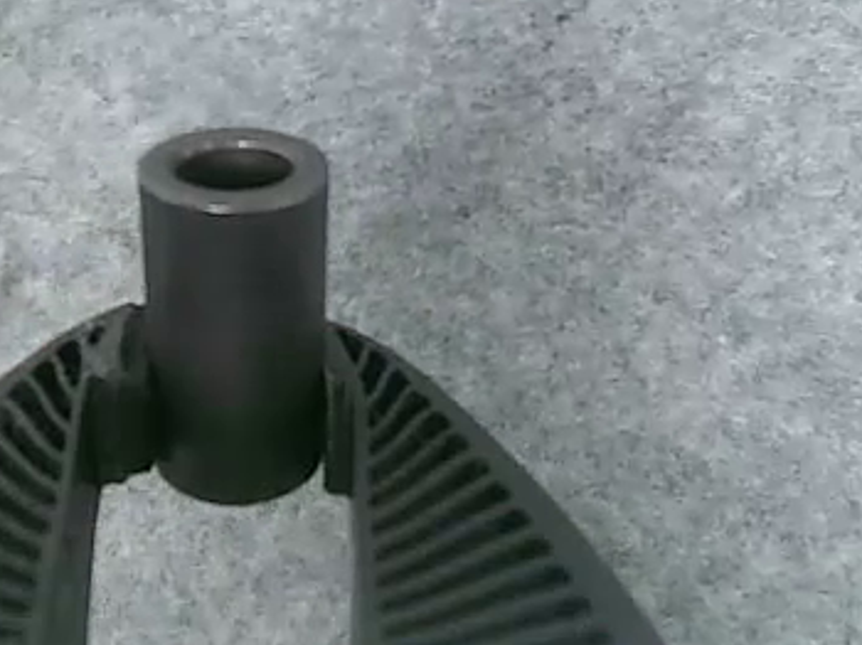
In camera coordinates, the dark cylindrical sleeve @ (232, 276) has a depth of 11.1 centimetres.
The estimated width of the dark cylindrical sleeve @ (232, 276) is 2.0 centimetres.
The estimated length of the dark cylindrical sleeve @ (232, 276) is 4.2 centimetres.
